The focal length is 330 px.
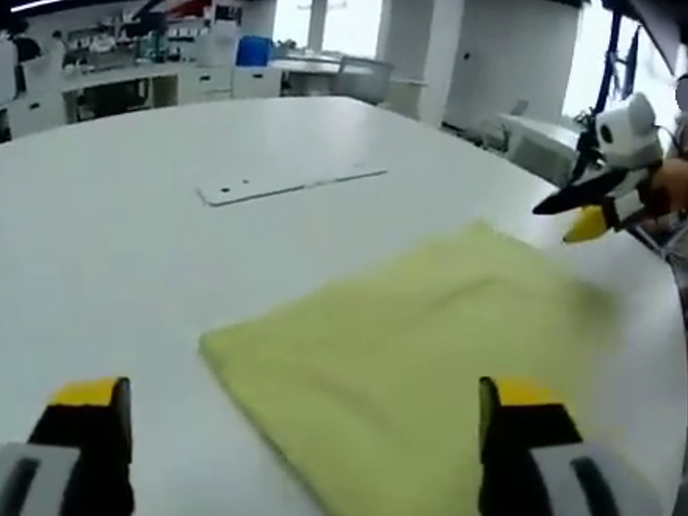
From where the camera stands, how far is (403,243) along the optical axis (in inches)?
13.83

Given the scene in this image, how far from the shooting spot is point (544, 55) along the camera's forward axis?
125.46 inches

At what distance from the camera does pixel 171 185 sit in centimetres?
38.0

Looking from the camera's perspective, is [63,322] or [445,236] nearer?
[63,322]

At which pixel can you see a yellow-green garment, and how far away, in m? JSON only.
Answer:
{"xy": [412, 369], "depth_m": 0.213}

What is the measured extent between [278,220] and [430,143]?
0.530 m

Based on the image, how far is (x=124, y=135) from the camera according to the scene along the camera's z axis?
1.770ft

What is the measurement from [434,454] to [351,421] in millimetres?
55

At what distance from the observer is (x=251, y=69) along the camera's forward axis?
202.9cm

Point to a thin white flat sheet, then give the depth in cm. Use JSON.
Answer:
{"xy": [290, 182], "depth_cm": 42.9}

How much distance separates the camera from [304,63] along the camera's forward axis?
113.82 inches

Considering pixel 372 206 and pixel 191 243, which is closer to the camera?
pixel 191 243

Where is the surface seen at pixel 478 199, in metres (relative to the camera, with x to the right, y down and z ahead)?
(0.220, -0.091, 0.498)

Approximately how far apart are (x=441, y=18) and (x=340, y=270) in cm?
439.0

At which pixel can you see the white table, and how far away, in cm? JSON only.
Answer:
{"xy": [21, 267], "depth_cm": 20.5}

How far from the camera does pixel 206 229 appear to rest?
0.312 metres

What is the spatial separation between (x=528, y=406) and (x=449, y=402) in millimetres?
125

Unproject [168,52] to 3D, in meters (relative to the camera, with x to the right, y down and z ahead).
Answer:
(-2.864, -3.496, 4.210)

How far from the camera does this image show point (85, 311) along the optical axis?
0.195 metres

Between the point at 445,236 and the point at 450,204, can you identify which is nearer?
the point at 445,236
